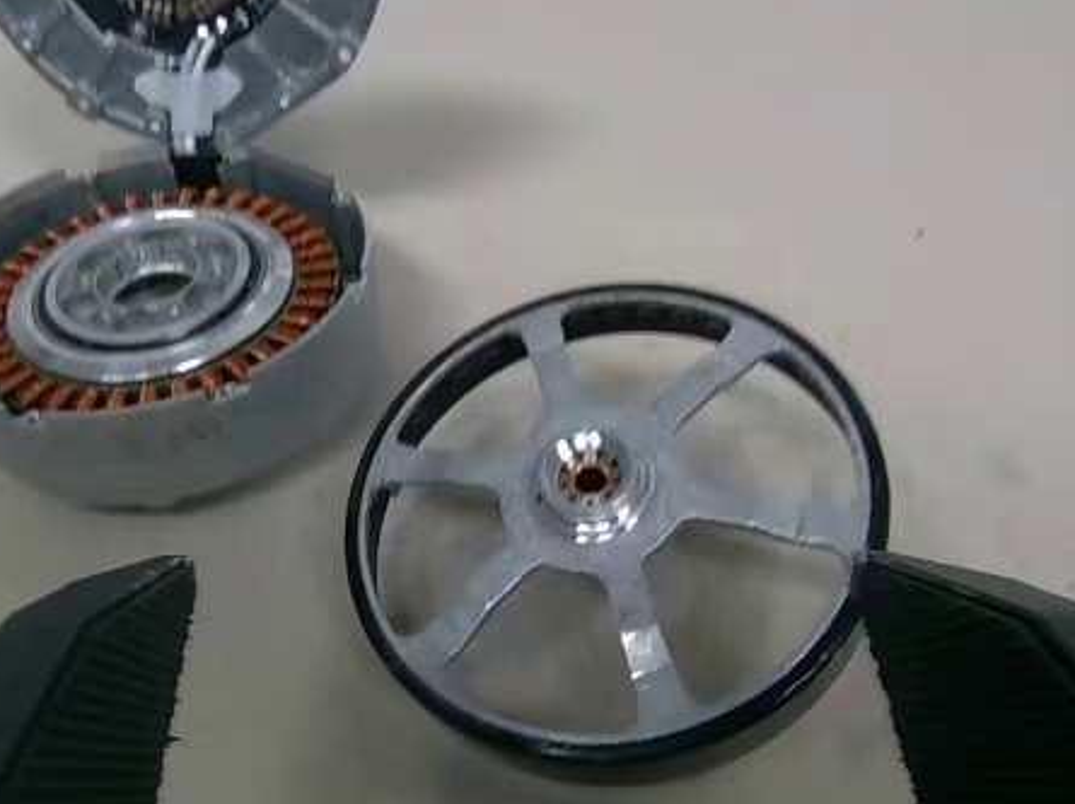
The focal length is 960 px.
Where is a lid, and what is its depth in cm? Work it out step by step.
Pixel: (187, 20)
Opposite edges: (1, 26), (368, 26)
Size in pixels = 368 − 1 = 367 px
Real size ≈ 8.2 cm
Distance = focal length × real size / size in pixels = 960 × 8.2 / 367 = 21.4 cm
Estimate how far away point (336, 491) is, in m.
0.188
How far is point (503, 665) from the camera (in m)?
0.159
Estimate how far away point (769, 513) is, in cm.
14.2
